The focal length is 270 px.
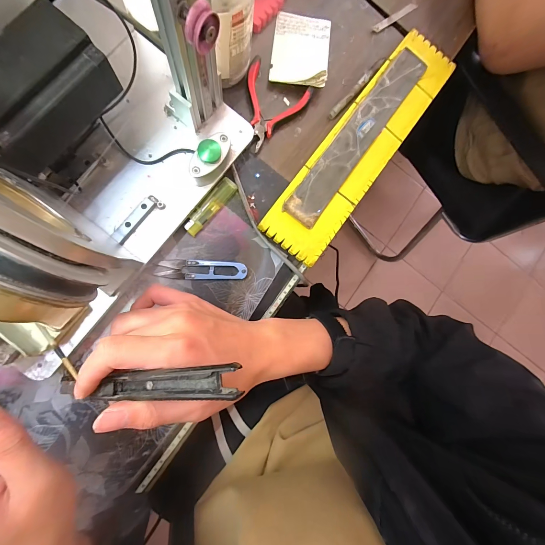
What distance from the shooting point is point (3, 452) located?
161mm

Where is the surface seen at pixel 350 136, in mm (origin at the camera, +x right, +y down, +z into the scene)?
(97, -168, 338)

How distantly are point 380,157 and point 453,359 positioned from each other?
0.815 feet

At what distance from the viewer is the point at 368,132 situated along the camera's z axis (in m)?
0.34

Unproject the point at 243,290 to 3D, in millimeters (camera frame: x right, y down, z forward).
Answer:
(-35, 21, 325)

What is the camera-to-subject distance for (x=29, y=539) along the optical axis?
16.3cm

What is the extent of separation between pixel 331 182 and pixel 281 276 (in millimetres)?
128

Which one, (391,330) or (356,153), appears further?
(356,153)

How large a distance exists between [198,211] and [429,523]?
12.83 inches

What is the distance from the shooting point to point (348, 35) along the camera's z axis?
14.39 inches

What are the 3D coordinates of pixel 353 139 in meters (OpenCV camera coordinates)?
(0.100, -0.164, 0.338)

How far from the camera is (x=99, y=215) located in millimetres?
285

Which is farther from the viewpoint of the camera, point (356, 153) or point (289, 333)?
point (356, 153)

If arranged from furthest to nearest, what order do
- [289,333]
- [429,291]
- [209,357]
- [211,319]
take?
1. [429,291]
2. [289,333]
3. [211,319]
4. [209,357]

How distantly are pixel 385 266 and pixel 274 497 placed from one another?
0.91 m

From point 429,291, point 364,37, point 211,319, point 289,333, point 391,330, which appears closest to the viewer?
point 211,319

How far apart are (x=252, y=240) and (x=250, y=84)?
7.43 inches

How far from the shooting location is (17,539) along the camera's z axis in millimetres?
158

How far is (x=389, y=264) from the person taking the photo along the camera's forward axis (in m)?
1.04

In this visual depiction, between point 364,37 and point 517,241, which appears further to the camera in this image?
point 517,241

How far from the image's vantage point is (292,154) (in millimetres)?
347

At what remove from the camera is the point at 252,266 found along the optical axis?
328mm

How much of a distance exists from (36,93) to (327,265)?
932mm
